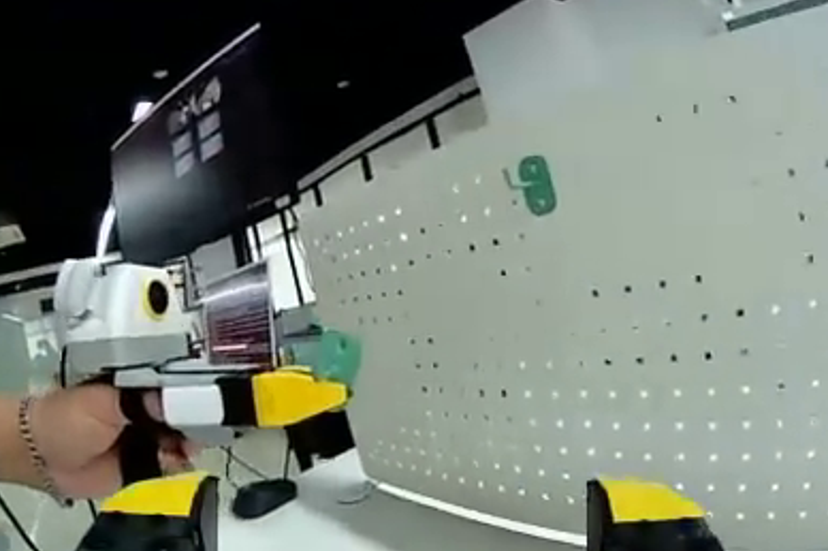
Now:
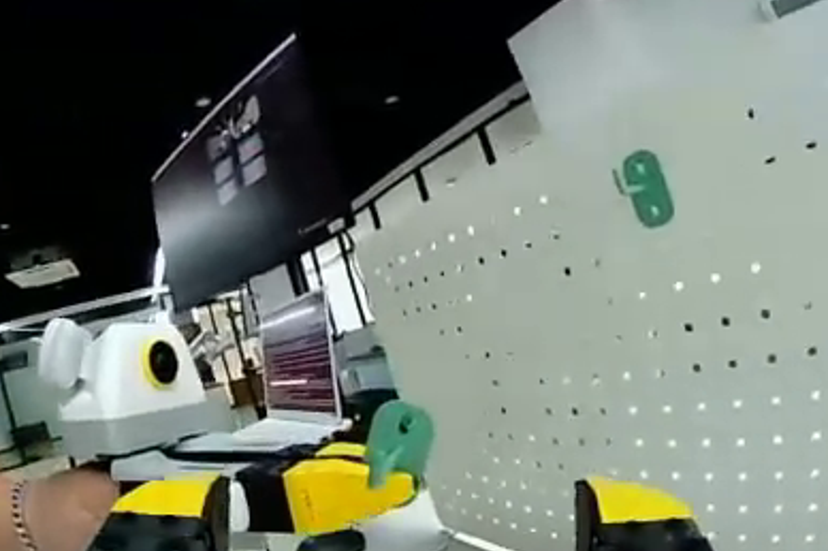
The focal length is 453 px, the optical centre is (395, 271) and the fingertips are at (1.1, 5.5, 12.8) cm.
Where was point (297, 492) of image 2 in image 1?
[262, 391]
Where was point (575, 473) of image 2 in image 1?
[493, 421]
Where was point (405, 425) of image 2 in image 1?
[335, 349]
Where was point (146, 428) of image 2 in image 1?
[143, 348]
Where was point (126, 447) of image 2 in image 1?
[127, 361]
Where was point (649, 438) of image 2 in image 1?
[562, 389]
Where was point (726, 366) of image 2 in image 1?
[629, 329]
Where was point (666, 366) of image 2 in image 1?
[577, 327]
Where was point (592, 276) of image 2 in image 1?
[508, 251]
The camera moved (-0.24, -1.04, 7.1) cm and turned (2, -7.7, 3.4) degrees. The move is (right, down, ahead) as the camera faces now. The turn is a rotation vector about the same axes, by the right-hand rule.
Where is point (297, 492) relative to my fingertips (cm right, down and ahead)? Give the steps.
In image 1: (262, 391)
Lens distortion: too large to triangulate
Estimated depth: about 15.8 cm
Right of the camera: about -3.8 cm
Down from the camera: about 8.6 cm
From the fingertips = (right, down, depth) - fingertips = (-3.8, 8.6, 15.8) - (1.1, 5.5, 12.8) = (-4.9, 3.1, 3.0) cm
Between the fingers? no
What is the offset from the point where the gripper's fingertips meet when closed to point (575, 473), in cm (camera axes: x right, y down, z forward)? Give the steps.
In image 1: (493, 421)
Lens distortion: too large to triangulate
Estimated depth: about 31.4 cm
Right of the camera: about 14.3 cm
Down from the camera: about 16.0 cm
From the fingertips = (right, down, depth) - fingertips = (14.3, 16.0, 31.4) - (1.1, 5.5, 12.8) = (13.2, 10.5, 18.6) cm
Between the fingers? no
